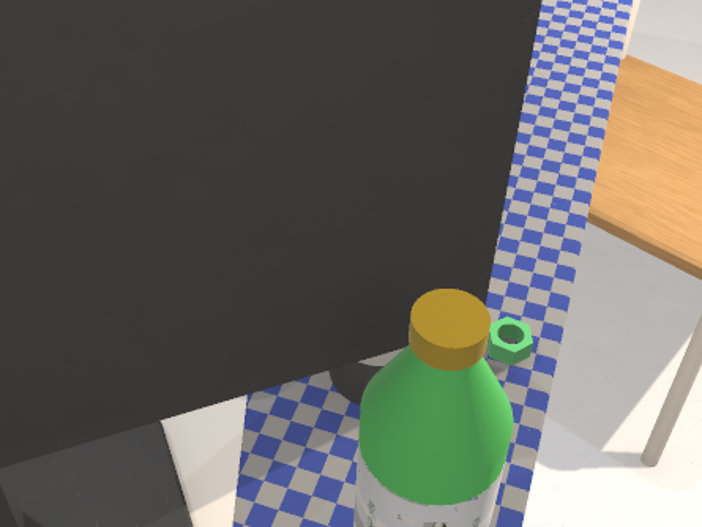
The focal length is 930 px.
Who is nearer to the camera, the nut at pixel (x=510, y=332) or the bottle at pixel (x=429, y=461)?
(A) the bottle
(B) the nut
(A)
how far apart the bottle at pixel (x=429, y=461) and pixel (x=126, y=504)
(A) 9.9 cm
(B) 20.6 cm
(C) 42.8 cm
(B)
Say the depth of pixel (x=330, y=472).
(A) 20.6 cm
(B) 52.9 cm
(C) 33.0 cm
(B)
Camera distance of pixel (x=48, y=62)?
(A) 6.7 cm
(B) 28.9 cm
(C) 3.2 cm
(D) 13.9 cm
(B)
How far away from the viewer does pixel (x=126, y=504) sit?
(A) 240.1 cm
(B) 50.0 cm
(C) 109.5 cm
(B)
